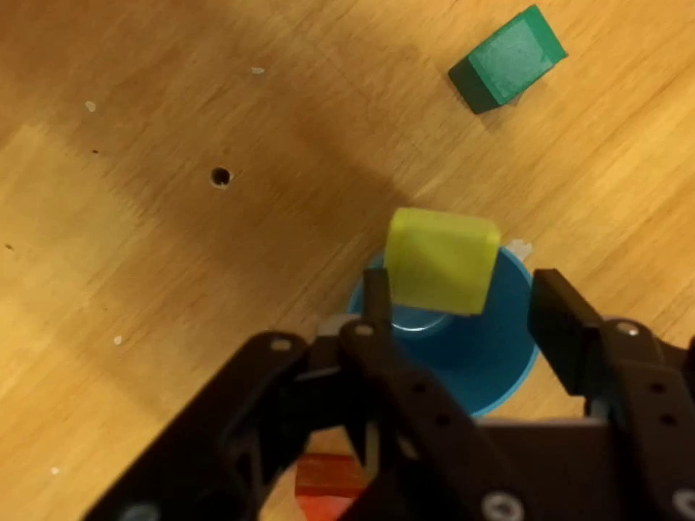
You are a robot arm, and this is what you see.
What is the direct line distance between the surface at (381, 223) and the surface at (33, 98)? About 18.7 centimetres.
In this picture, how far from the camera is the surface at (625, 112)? About 27.9 centimetres.
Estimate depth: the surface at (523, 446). About 8.8 centimetres.
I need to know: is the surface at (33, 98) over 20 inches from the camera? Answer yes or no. No.
